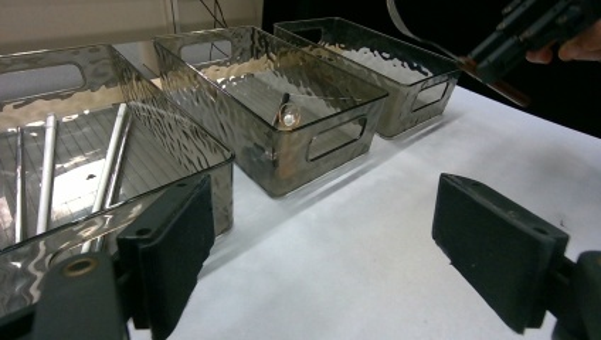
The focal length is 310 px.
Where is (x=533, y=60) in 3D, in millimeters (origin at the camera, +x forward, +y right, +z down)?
(281, 215, -102)

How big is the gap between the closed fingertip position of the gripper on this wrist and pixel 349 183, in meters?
0.216

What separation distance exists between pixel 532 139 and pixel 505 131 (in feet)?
0.121

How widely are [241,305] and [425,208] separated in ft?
0.658

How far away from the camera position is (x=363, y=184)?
0.327 m

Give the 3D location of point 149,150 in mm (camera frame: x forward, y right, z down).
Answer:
(327, -161, -21)

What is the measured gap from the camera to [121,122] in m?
0.347

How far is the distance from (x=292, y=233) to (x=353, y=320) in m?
0.086

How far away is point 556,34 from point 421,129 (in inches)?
7.52

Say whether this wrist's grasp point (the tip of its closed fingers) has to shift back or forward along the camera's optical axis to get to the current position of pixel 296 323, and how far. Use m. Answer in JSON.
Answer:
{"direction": "forward", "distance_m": 0.094}

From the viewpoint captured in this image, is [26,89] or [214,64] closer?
[26,89]

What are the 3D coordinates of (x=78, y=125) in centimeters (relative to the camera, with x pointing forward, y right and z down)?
(34.8, -25.3, -5.1)

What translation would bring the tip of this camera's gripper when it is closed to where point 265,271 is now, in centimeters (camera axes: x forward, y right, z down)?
(12.2, -3.6, 7.0)

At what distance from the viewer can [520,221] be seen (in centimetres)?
6.9

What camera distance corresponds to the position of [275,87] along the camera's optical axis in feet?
1.558

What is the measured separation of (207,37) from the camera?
42.7 cm

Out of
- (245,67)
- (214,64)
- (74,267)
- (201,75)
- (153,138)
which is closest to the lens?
(74,267)

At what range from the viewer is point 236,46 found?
46.5 cm

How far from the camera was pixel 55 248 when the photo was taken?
0.520 ft

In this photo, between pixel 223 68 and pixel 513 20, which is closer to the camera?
pixel 513 20

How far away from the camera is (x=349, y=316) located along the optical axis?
0.706 feet

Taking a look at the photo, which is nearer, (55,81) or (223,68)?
(55,81)

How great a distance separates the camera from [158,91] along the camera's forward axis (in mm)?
284

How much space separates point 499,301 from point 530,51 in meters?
0.286

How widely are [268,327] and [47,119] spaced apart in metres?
0.334

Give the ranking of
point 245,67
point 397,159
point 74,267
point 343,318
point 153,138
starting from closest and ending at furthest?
point 74,267
point 343,318
point 153,138
point 397,159
point 245,67

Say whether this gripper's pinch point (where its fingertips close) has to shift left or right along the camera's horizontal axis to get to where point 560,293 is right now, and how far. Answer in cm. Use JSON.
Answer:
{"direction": "right", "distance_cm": 4.4}
